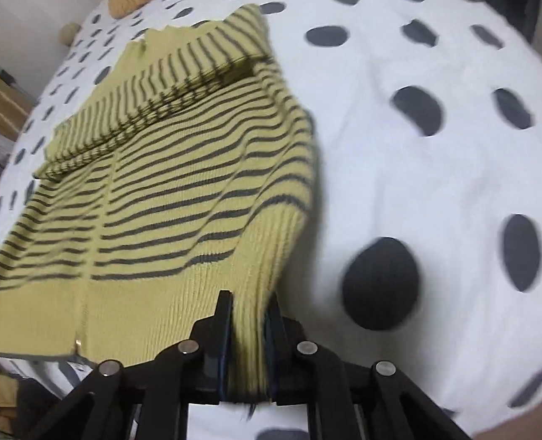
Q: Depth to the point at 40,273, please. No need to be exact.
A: Looks like 25 centimeters.
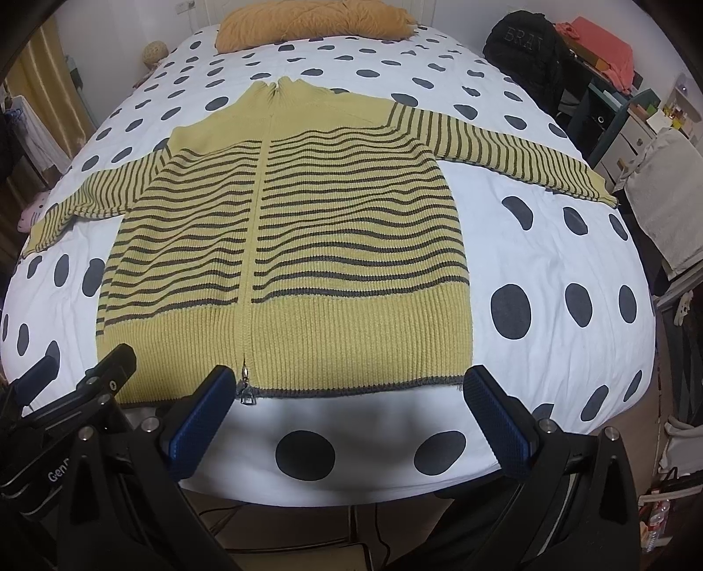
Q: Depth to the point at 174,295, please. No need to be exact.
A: Looks like 25 centimeters.
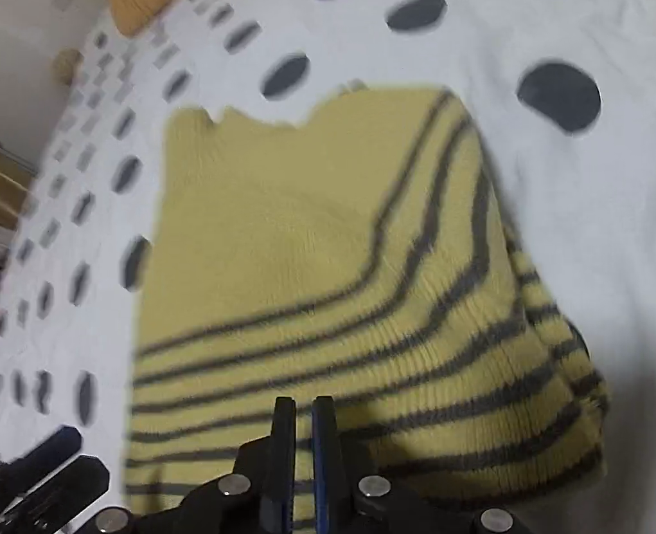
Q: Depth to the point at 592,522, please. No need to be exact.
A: Looks like 12 centimeters.
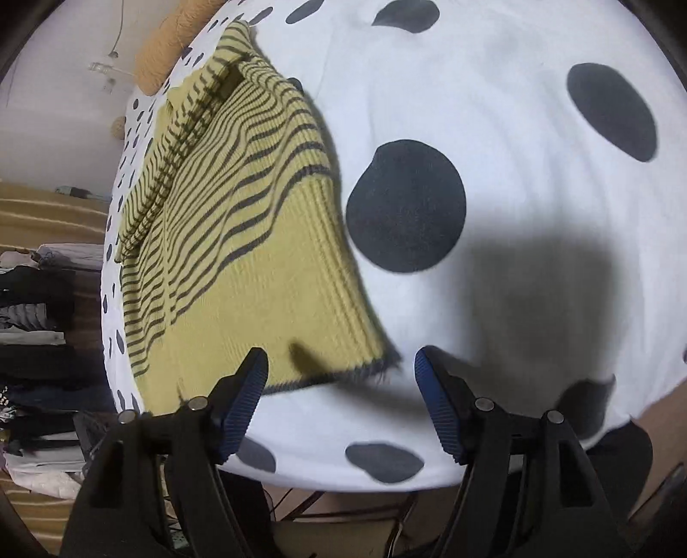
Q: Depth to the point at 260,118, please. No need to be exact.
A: Looks like 19 centimeters.
